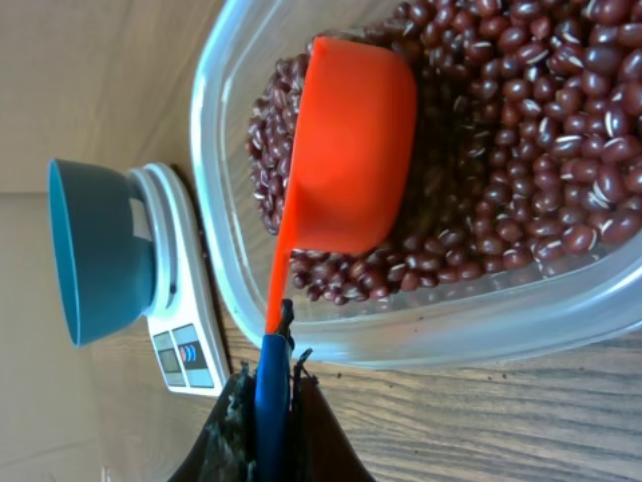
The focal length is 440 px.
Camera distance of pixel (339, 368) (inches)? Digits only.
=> 9.3
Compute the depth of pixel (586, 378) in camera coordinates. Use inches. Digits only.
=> 5.5
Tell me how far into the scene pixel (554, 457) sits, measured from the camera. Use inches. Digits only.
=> 5.9
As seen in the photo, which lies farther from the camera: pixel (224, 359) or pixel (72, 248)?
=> pixel (224, 359)
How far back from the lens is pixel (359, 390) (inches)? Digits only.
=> 8.9
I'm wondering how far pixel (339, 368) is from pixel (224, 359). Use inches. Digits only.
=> 5.6
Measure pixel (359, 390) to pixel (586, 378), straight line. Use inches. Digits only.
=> 4.4
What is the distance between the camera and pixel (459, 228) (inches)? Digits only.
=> 5.2
